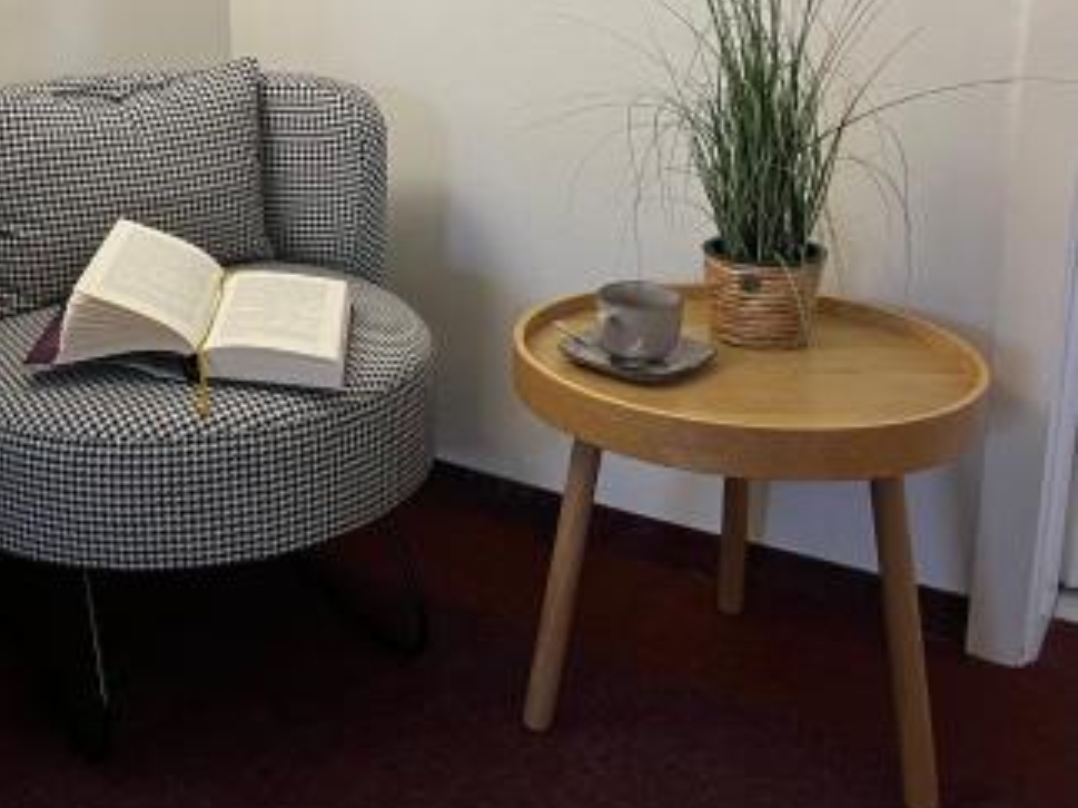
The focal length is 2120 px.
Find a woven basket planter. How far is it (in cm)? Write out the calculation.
Pixel: (762, 302)
Opposite edges: (709, 292), (816, 305)
Size in the image = √((816 - 709)² + (305 - 292)²) = 108 px
True size ≈ 11.2 cm
Distance from the camera = focal length · true size / size in the image = 2120 · 11.2 / 108 = 219.9 cm
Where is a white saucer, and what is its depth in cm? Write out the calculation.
Pixel: (639, 368)
Opposite edges: (562, 352), (712, 358)
Size in the image = √((712 - 562)² + (358 - 352)²) = 150 px
True size ≈ 15.3 cm
Distance from the camera = focal length · true size / size in the image = 2120 · 15.3 / 150 = 216.2 cm
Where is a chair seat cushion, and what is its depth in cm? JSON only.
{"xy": [161, 452], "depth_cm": 213.0}
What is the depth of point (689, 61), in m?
2.48
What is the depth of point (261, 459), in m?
2.15
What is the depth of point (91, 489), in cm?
214.2
